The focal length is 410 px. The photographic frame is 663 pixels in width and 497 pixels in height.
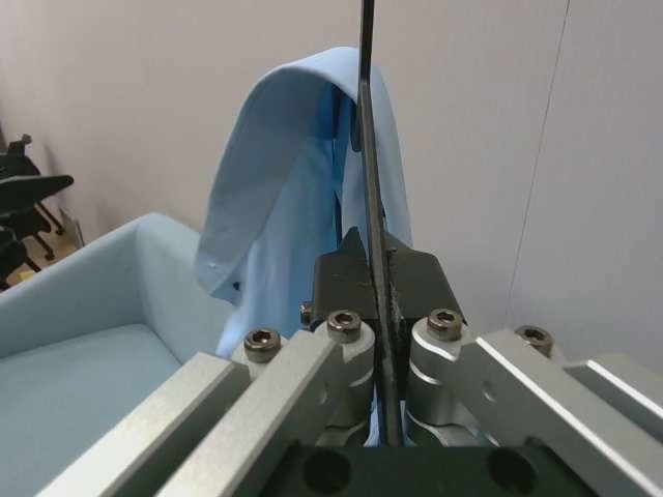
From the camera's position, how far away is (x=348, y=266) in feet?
0.520

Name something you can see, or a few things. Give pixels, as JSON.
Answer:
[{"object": "shirt", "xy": [280, 186]}, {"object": "hanger wire", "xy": [366, 124]}]
